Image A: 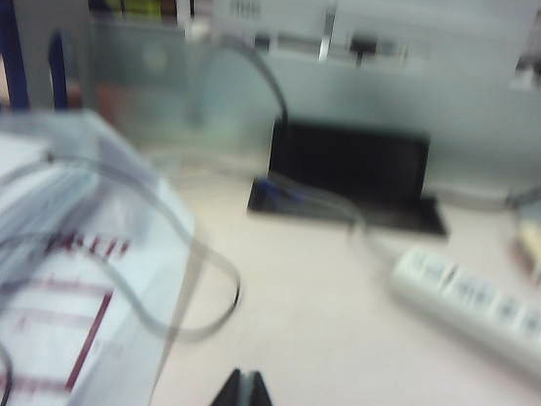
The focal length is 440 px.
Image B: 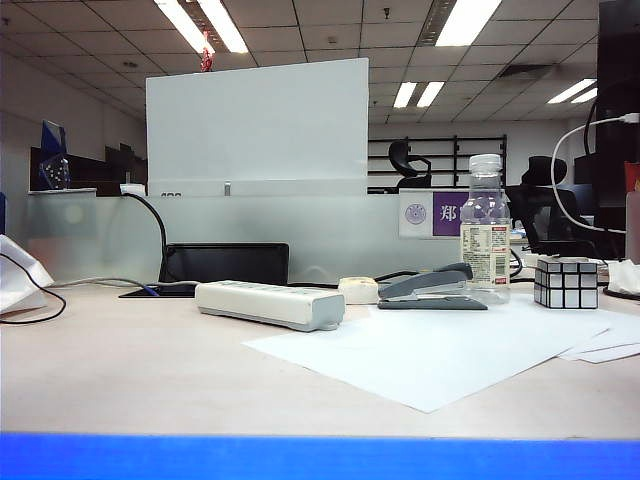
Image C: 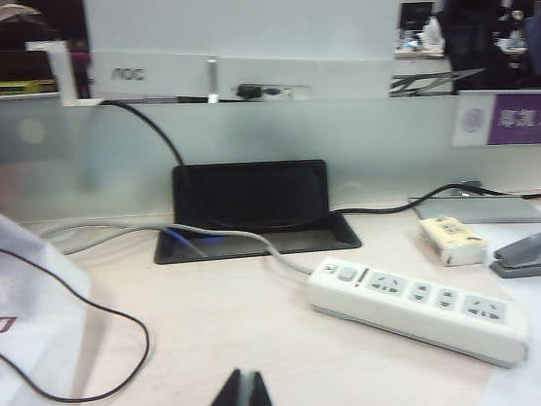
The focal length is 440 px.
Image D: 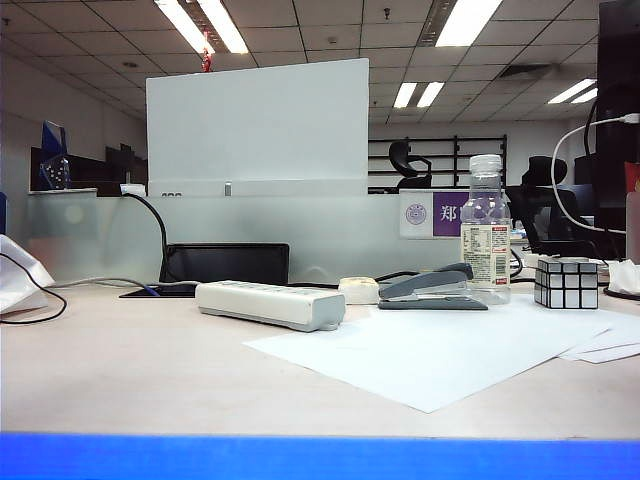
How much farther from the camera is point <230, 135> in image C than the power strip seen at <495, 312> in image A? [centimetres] 24.0cm.
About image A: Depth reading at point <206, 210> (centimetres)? 55.9cm.
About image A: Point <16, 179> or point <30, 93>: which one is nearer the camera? Point <16, 179>.
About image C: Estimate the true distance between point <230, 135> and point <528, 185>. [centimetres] 50.9cm.
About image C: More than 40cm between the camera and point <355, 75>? Yes.
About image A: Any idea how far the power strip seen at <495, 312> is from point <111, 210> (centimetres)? 39.2cm.
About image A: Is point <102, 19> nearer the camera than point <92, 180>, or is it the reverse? Point <92, 180>.
